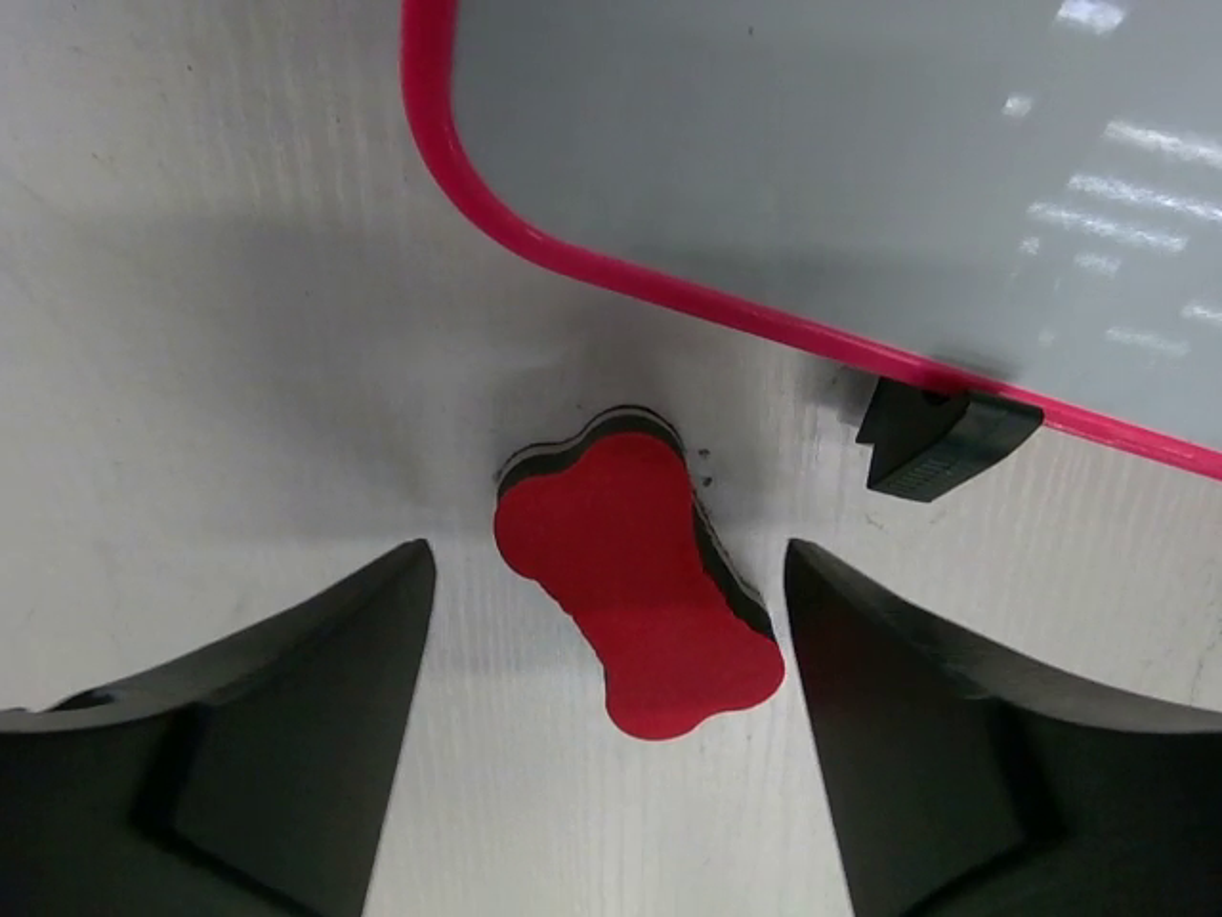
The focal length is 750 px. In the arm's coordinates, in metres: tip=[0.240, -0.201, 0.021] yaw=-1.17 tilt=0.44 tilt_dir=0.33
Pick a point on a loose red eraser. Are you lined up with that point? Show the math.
Loose red eraser: at (640, 583)
Spot straight below the gripper: (607, 556)
Error right in the image ≈ 0.007 m
Error up in the image ≈ -0.005 m
Image right, in the arm's axes = (cos(yaw), sin(yaw)) = (cos(-1.17), sin(-1.17)) = (0.390, -0.921)
Image up, in the arm's axes = (-sin(yaw), cos(yaw)) = (0.921, 0.390)
Move = error right × image right + error up × image up = 0.007 × (0.390, -0.921) + (-0.005) × (0.921, 0.390) = (-0.002, -0.008) m
Target = tip + move = (0.240, -0.201) + (-0.002, -0.008) = (0.238, -0.209) m
Length of the move = √((-0.002)² + (-0.008)²) = 0.008 m
Lined up (within 0.02 m)? 0.008 < 0.02, so yes
